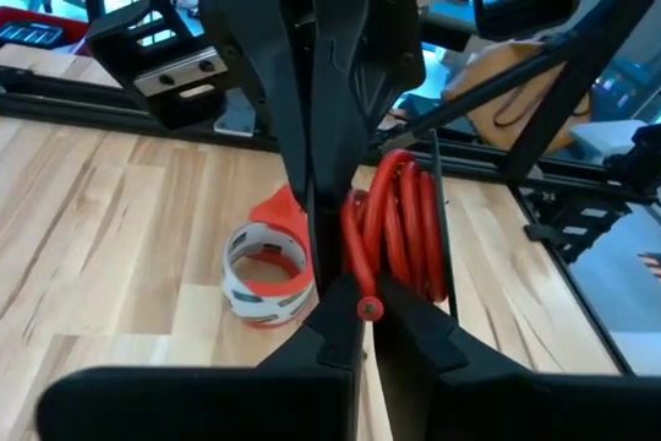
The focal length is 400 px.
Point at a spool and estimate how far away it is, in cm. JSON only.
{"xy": [269, 239], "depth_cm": 38.7}
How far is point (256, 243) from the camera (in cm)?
38.8
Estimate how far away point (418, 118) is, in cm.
53.4
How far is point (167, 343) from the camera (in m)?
0.325
